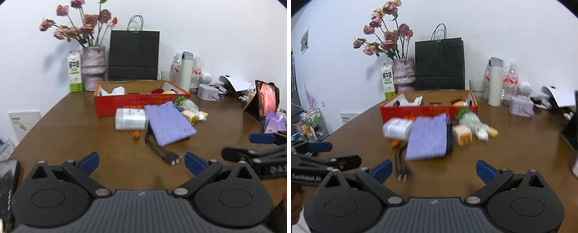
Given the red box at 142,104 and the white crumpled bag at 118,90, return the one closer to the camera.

The red box, by the look of it.

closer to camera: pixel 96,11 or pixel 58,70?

Closer: pixel 96,11

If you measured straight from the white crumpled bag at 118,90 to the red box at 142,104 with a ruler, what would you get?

Just about 17.5 centimetres.

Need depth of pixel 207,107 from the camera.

Depth: 54.3 centimetres.

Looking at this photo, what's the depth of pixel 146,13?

Estimated at 58.9 centimetres.

